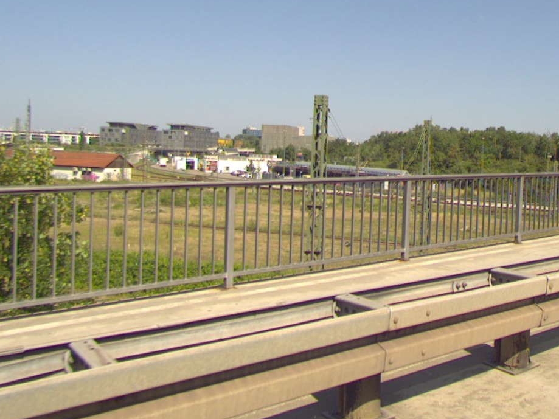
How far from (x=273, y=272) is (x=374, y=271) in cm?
905

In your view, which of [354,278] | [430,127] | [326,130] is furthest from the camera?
[354,278]

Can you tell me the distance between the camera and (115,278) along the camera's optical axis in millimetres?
40359

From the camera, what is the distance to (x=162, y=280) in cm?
3991

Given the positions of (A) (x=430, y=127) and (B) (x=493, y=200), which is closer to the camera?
(B) (x=493, y=200)

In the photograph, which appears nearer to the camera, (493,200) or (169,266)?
(493,200)

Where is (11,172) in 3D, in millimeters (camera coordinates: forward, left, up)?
(18626, 7682, 1082)

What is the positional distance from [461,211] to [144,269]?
36.0 meters

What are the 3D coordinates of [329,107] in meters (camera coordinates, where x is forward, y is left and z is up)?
(19.81, -1.72, 3.24)

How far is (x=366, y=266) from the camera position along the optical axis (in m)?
48.0

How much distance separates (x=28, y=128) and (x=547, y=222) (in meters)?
45.8

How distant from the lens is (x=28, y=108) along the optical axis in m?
47.9

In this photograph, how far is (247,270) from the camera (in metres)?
41.5

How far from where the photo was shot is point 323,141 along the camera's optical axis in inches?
754

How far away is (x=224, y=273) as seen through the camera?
41545 mm

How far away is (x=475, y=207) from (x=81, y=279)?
121 ft

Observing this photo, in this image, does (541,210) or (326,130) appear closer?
(541,210)

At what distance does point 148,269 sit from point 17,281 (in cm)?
2295

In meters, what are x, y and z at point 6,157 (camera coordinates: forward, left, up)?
(18.55, 7.80, 1.51)

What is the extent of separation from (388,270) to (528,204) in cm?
3855

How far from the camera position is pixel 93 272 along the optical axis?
41815 mm

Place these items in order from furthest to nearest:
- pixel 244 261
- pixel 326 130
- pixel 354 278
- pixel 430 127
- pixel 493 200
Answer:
pixel 244 261, pixel 354 278, pixel 430 127, pixel 326 130, pixel 493 200

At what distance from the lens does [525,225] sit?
27.4 ft
